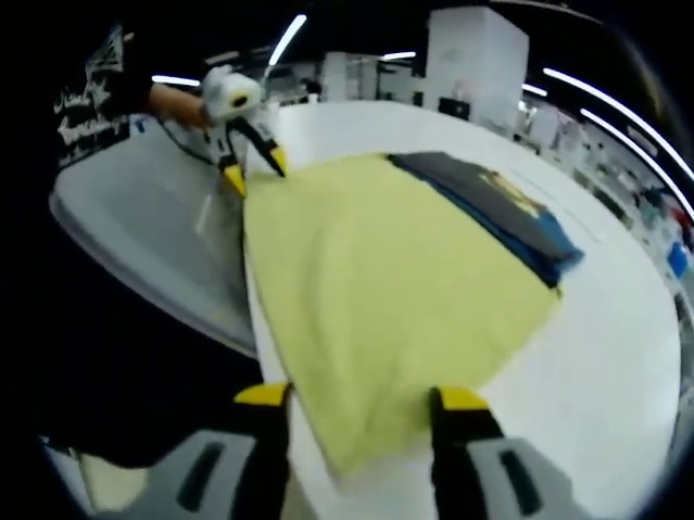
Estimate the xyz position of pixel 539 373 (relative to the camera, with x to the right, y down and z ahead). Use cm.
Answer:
(13.6, 7.7, 10.2)

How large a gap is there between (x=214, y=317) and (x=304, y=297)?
0.212 feet

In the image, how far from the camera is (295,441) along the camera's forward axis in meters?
0.087

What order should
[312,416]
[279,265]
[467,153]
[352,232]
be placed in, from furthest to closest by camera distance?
1. [467,153]
2. [352,232]
3. [279,265]
4. [312,416]

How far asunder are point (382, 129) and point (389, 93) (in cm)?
553.0

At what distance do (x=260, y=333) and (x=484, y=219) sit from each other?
0.258 m

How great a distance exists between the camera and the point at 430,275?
0.170 meters

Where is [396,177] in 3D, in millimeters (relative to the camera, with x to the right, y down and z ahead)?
(70, -119, 305)

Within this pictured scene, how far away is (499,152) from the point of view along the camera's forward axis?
0.549 meters

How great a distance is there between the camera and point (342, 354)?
0.125 meters

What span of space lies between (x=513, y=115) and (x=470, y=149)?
233.9 cm

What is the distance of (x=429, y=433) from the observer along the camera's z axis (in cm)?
8.8

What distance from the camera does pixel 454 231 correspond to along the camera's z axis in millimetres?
213

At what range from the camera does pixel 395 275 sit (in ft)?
0.559

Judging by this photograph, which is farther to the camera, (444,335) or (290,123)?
(290,123)

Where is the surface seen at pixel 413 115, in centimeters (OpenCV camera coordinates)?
(30.8, -71.2, 91.3)

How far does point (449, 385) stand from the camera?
0.107 m

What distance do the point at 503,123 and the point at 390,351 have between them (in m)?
3.001

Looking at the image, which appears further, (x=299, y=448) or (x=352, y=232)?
(x=352, y=232)

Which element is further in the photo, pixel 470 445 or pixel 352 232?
pixel 352 232

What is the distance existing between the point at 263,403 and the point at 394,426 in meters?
0.067

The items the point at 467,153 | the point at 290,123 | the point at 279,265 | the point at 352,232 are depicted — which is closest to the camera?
the point at 279,265

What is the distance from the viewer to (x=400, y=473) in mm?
73
